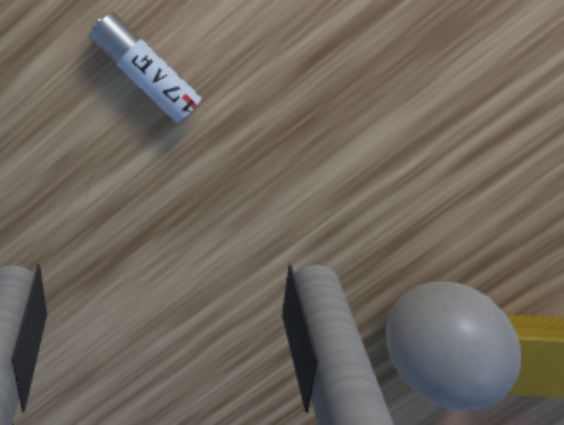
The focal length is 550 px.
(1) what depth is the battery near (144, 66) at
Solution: 20.1 centimeters.
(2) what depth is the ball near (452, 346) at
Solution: 22.7 centimeters.
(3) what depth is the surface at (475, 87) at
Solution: 23.9 centimeters.
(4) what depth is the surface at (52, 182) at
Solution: 22.6 centimeters.
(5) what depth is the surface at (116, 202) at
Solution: 23.3 centimeters.
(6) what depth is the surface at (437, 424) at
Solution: 29.1 centimeters.
